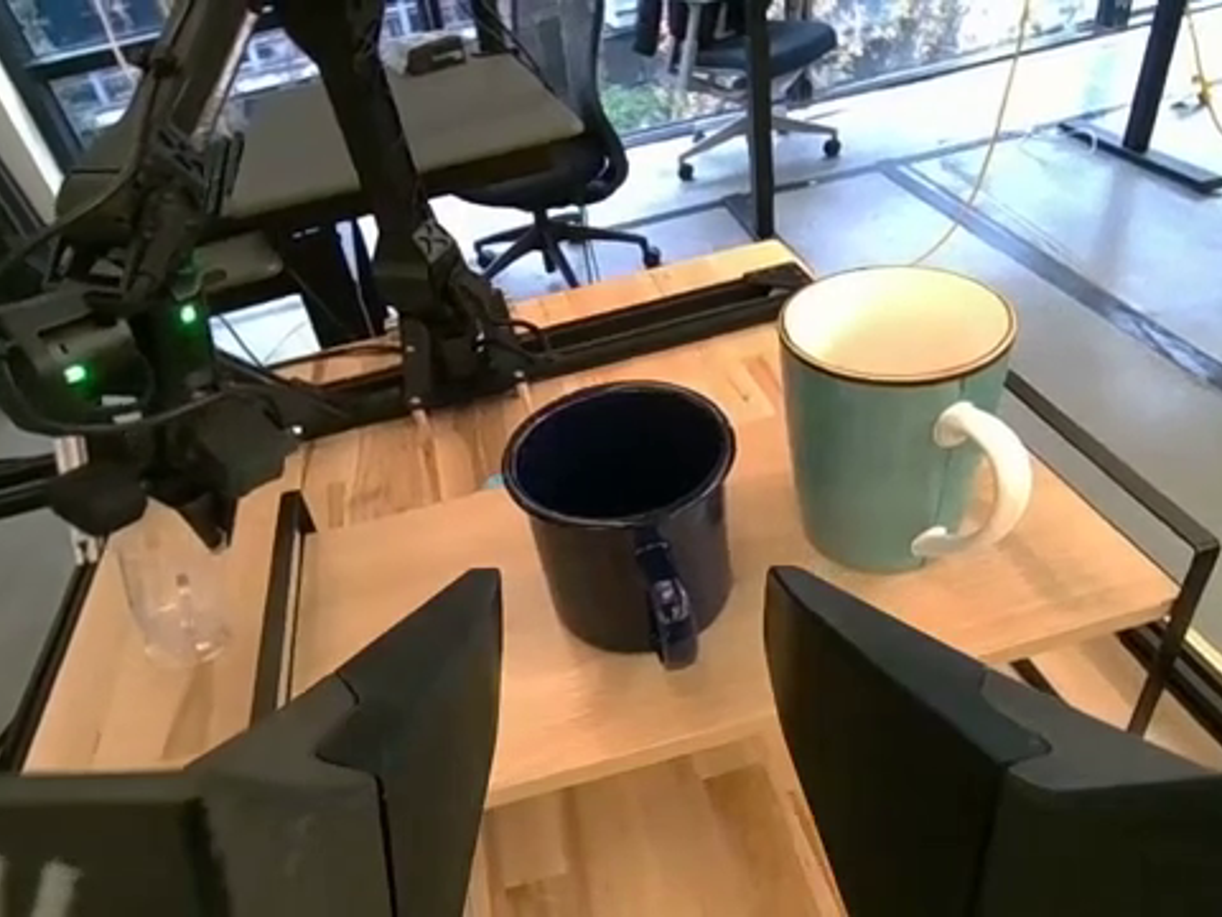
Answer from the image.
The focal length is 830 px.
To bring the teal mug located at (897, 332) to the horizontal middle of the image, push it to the left.
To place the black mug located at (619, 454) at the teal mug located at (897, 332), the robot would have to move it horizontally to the right in the image.
